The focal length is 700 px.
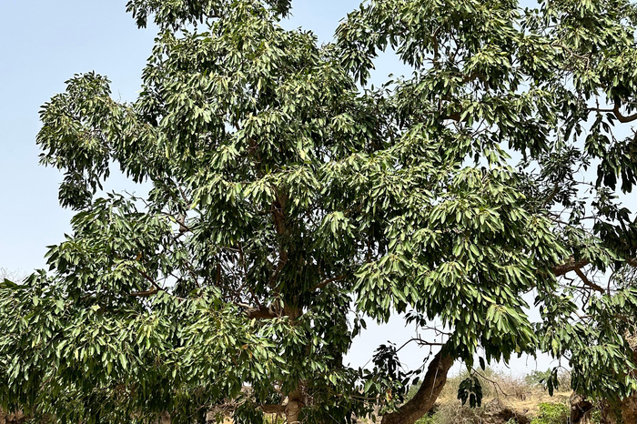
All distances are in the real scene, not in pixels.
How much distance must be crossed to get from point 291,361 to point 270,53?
3670mm

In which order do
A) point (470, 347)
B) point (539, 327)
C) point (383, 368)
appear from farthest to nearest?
point (383, 368)
point (539, 327)
point (470, 347)

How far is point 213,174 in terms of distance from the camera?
796cm

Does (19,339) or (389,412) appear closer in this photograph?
(19,339)

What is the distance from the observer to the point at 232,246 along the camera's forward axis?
370 inches

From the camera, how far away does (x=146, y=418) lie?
360 inches

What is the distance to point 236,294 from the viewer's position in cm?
974

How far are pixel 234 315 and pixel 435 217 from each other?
103 inches

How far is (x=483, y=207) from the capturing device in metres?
7.11

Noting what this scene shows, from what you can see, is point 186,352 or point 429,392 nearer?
point 186,352

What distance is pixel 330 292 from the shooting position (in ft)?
28.4

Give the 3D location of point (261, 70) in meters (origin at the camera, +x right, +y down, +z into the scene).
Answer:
(-0.67, -1.67, 8.24)

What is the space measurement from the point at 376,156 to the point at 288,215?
58.2 inches

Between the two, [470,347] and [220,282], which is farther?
[220,282]

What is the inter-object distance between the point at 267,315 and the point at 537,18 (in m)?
5.44

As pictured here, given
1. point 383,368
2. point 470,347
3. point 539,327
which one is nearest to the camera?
point 470,347

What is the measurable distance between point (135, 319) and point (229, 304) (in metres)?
1.07

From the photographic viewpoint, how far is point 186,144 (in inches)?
334

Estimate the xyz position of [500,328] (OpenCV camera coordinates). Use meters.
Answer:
(1.75, 1.13, 6.79)

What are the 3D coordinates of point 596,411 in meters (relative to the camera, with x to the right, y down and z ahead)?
(4.77, 3.42, 12.11)

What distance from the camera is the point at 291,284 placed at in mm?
8820

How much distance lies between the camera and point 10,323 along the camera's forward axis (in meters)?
7.69

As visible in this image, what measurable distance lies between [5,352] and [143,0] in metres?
5.80
